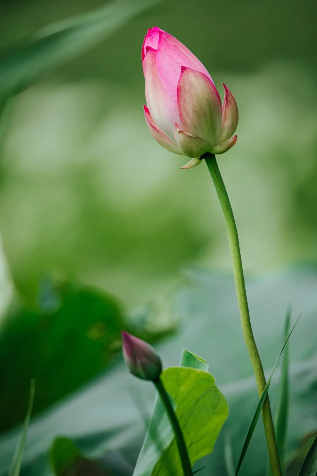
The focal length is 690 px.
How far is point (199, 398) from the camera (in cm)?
54.2
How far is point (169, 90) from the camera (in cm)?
52.0
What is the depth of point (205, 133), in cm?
51.3
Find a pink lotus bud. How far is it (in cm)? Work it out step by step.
Pixel: (184, 100)
Endpoints: (148, 29), (214, 153)
Apparent span = √((214 - 148)² + (153 - 29)²) = 140 px
Physical span ≈ 10.5 cm
Distance from the camera = focal length × physical span / apparent span = 690 × 10.5 / 140 = 51.8 cm
